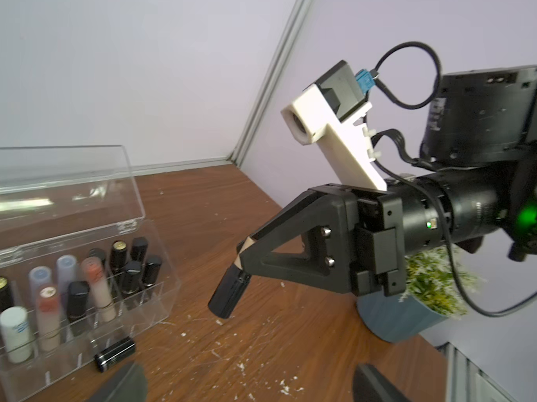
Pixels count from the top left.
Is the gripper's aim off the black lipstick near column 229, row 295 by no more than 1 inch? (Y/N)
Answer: N
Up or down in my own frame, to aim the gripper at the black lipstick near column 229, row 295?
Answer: down
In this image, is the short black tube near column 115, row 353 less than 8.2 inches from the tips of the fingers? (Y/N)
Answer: N
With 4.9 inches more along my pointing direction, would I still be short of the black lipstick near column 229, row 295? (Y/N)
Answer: N
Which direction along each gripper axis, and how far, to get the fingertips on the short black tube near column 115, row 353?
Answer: left 5.9 inches, down 7.0 inches, forward 5.7 inches
